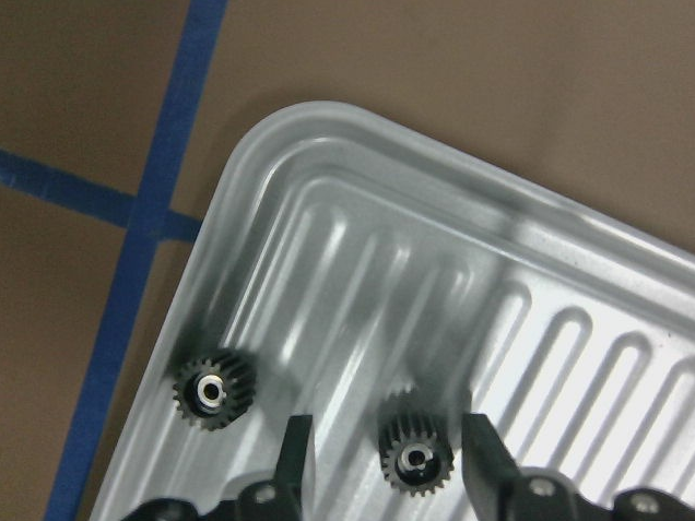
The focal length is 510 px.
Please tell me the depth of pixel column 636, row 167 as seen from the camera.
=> About 14.7 centimeters.
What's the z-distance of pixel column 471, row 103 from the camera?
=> About 14.5 centimeters.
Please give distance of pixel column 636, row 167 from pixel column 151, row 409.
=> About 16.0 centimeters.
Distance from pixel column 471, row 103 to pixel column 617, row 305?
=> About 7.4 centimeters.
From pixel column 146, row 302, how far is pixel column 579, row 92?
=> About 14.2 centimeters.
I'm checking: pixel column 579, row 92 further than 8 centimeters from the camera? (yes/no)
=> Yes.
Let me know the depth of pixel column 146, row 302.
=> About 15.5 centimeters.
